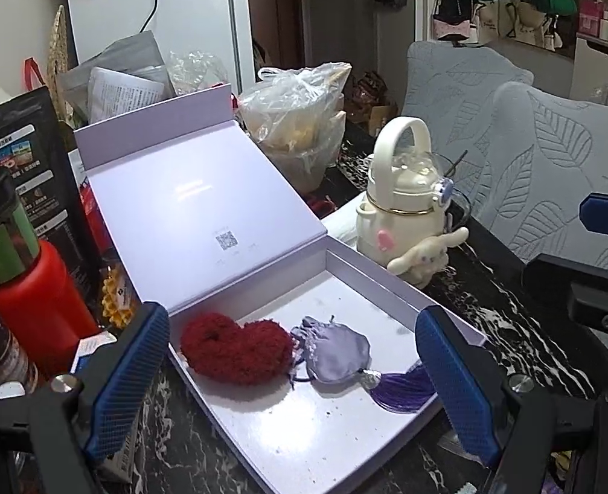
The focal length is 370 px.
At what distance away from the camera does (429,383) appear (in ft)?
1.046

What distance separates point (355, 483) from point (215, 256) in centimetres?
25.8

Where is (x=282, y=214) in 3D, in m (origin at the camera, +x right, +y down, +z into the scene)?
(-0.024, -0.037, 0.429)

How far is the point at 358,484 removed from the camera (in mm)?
254

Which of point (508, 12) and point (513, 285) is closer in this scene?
point (513, 285)

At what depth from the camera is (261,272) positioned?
389 millimetres

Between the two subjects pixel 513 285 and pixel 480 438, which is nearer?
pixel 480 438

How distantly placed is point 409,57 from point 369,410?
95.4 cm

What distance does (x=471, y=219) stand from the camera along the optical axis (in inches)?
21.28

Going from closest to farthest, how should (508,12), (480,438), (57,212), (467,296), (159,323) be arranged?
(480,438) → (159,323) → (57,212) → (467,296) → (508,12)

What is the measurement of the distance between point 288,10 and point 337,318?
383.4 centimetres

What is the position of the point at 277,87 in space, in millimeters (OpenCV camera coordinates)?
(-38, -229, 500)

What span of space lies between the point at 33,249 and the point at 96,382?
24.3cm

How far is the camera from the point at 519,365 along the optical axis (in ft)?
1.083

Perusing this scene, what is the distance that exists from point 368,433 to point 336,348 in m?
0.085

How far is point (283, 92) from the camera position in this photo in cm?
49.8

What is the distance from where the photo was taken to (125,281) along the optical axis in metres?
0.380

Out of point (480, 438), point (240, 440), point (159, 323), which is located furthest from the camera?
point (240, 440)

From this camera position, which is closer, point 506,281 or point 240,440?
point 240,440

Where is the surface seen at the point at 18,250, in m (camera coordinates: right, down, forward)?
(-0.221, 0.009, 0.226)

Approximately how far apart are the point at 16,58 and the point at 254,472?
0.861m

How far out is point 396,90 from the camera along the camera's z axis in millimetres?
2209

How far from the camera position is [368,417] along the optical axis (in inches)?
11.96
